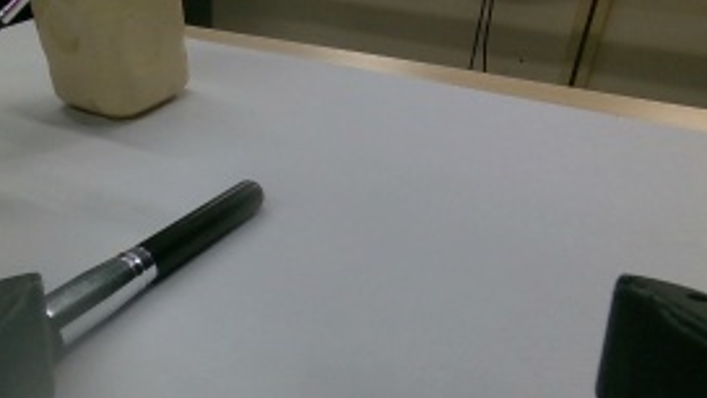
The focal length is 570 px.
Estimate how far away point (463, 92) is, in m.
0.419
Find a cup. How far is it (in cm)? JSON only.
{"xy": [105, 9], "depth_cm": 34.7}
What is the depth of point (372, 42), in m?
1.542
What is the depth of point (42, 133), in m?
0.382
